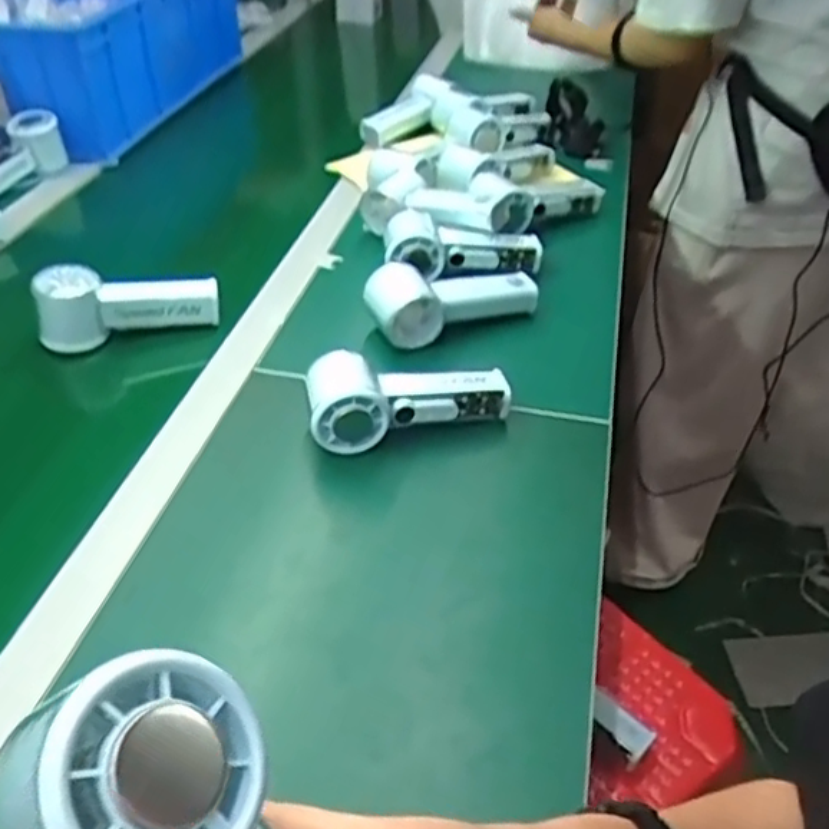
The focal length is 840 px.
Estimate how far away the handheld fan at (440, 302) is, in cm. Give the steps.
Edge pixels: (362, 296), (535, 309)
Real size ~ 15.4 cm
Apparent size = sqrt((535 - 362)**2 + (309 - 296)**2) = 173 px
Depth = focal length * real size / apparent size = 840 * 15.4 / 173 = 74.8 cm
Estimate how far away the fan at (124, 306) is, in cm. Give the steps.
Edge pixels: (37, 314), (218, 284)
Real size ~ 16.3 cm
Apparent size = sqrt((218 - 37)**2 + (314 - 284)**2) = 183 px
Depth = focal length * real size / apparent size = 840 * 16.3 / 183 = 74.8 cm
